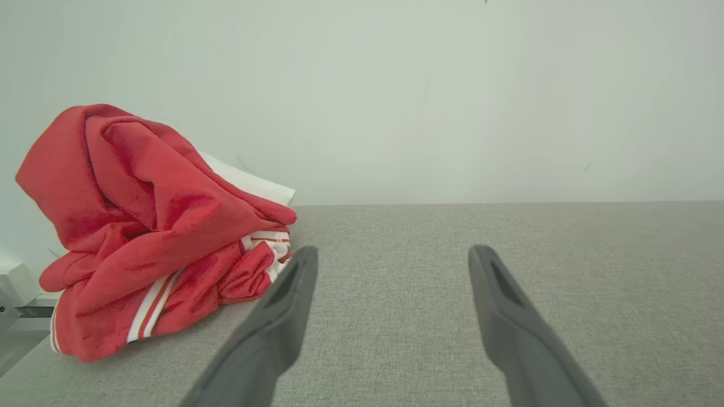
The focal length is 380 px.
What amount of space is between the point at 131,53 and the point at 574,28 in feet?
2.193

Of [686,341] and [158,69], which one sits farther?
[158,69]

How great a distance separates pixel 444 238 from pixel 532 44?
35.1 centimetres

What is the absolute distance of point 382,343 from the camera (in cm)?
24.8

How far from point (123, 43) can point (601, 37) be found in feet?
2.354

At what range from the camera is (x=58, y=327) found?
0.264m

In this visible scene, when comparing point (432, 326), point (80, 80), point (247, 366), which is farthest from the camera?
point (80, 80)

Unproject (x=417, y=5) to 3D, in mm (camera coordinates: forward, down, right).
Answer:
(546, -278, 79)

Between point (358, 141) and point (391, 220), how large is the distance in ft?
0.761

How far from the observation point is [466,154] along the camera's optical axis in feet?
1.982

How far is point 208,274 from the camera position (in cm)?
28.1

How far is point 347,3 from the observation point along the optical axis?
1.829ft

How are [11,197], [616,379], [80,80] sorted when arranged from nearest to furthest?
[616,379] → [80,80] → [11,197]

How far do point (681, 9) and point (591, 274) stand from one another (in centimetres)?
46.1

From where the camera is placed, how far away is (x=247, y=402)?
0.065 metres

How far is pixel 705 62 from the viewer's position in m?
0.510

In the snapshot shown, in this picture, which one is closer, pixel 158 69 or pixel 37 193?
pixel 37 193

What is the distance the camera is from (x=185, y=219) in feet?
0.877

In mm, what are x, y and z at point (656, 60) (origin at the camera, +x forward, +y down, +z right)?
(520, -211, 428)

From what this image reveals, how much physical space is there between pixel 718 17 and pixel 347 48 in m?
0.527

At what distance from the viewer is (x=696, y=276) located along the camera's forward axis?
0.905 ft

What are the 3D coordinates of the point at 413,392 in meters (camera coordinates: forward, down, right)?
(0.212, 0.115, 0.031)

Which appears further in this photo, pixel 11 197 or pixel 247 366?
pixel 11 197
